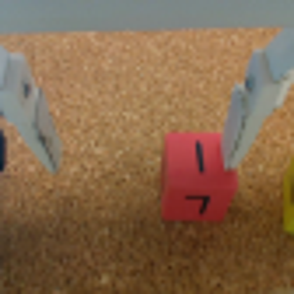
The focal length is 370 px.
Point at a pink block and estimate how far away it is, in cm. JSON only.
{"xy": [197, 183], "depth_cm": 16.9}
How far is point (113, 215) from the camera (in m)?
0.204
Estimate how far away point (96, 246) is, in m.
0.193
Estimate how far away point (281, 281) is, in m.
0.181
